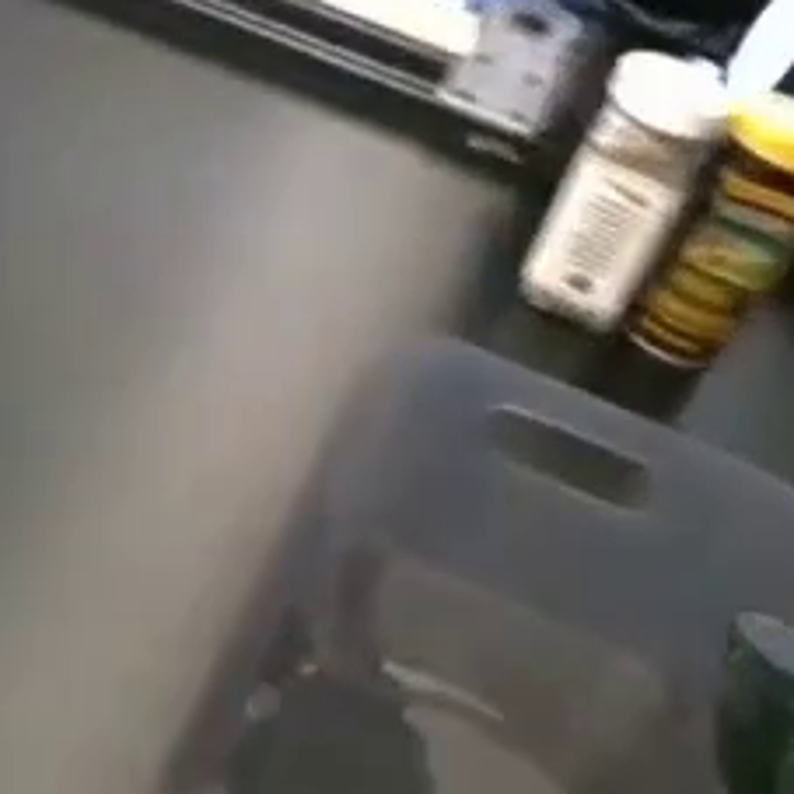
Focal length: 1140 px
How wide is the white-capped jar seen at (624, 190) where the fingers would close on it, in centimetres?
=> Around 4.6 cm, I'd say.
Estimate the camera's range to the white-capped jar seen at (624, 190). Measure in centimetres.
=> I'd estimate 45.6 cm.
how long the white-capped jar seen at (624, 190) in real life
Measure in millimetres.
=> Looks like 112 mm.
